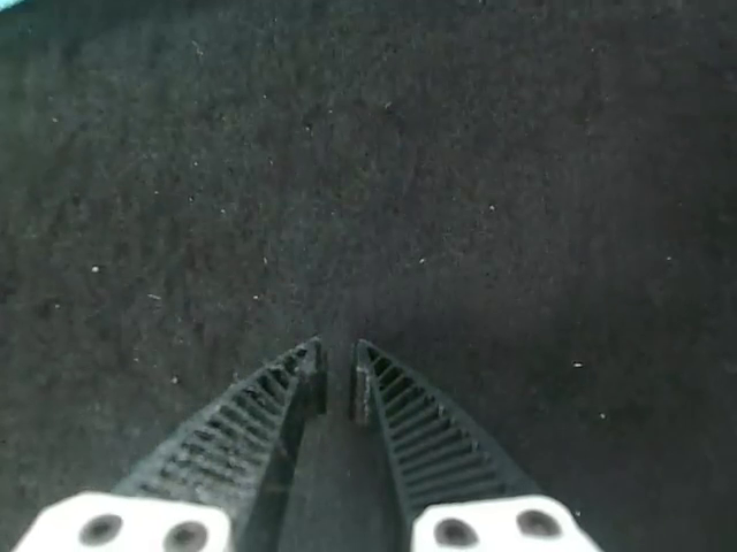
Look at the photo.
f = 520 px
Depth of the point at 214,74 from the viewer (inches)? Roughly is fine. 6 inches
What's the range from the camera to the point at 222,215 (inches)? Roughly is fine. 6 inches
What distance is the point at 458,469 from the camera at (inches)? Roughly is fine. 4 inches
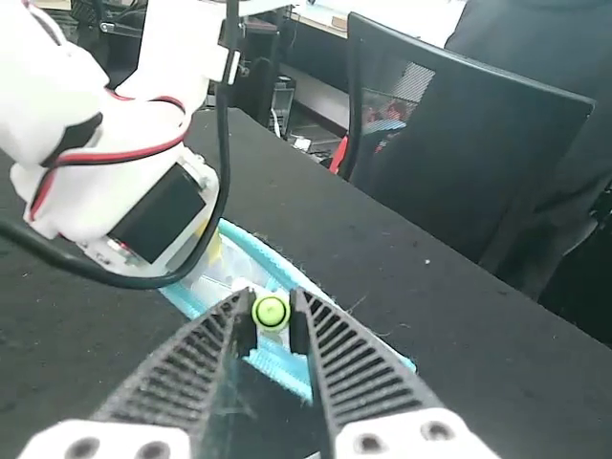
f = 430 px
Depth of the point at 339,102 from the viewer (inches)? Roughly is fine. 106 inches
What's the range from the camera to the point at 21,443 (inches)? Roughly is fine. 9 inches
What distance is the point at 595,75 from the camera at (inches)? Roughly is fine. 26 inches
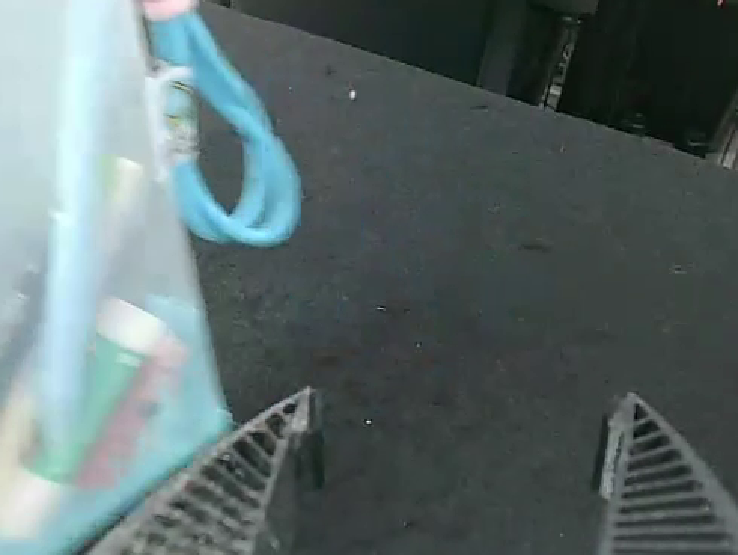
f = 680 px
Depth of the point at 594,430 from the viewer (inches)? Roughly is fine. 11 inches
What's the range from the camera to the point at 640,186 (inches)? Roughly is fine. 14 inches
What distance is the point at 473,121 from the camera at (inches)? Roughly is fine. 16 inches
